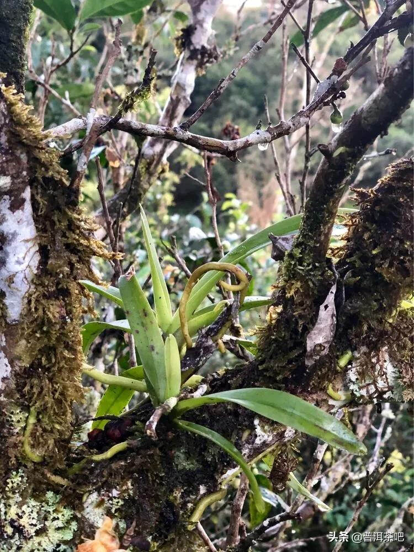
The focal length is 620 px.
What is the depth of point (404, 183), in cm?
35.4
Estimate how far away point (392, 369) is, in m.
0.386
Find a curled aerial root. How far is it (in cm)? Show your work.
Position in the image: (222, 283)
Opposite edges: (180, 318), (238, 266)
Size in pixels = √((238 − 180)² + (318 − 266)²) = 78 px
True size ≈ 4.6 cm
Depth = focal length × true size ÷ size in pixels = 620 × 4.6 ÷ 78 = 36.6 cm
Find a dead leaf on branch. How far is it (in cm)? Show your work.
Position in the image: (322, 329)
Opposite edges: (311, 365), (336, 279)
Size in pixels = √((336 − 311)² + (365 − 279)²) = 90 px
True size ≈ 5.2 cm
Depth = focal length × true size ÷ size in pixels = 620 × 5.2 ÷ 90 = 35.8 cm
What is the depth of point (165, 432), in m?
0.360
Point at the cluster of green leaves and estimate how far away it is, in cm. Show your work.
Position in the image: (169, 355)
Opposite edges: (83, 282), (361, 452)
Size in pixels = √((361 − 83)² + (452 − 282)²) = 326 px
True size ≈ 19.4 cm
Depth = focal length × true size ÷ size in pixels = 620 × 19.4 ÷ 326 = 36.9 cm
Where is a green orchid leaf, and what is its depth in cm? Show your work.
Position in the image: (285, 414)
Opposite edges: (180, 401), (364, 445)
Size in pixels = √((364 − 180)² + (445 − 401)²) = 189 px
True size ≈ 9.9 cm
Depth = focal length × true size ÷ size in pixels = 620 × 9.9 ÷ 189 = 32.5 cm
